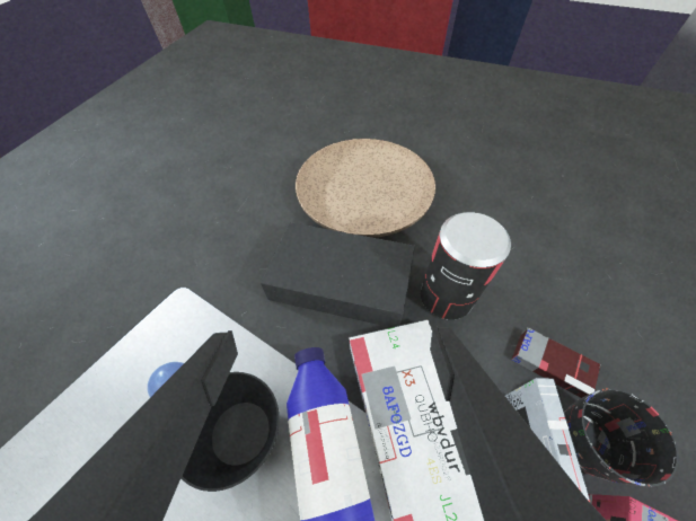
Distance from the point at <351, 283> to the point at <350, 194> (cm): 19
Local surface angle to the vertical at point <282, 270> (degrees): 90
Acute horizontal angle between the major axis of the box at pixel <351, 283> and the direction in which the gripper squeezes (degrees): 15
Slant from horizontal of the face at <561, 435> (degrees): 0
